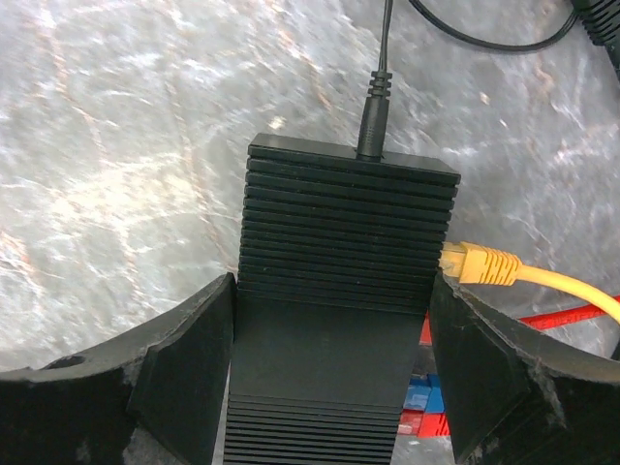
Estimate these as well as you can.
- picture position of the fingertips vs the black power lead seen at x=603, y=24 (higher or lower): lower
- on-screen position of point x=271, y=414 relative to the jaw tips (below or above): below
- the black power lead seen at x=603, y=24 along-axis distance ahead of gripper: 6.0 centimeters
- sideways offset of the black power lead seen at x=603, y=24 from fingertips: 9.0 centimeters to the right
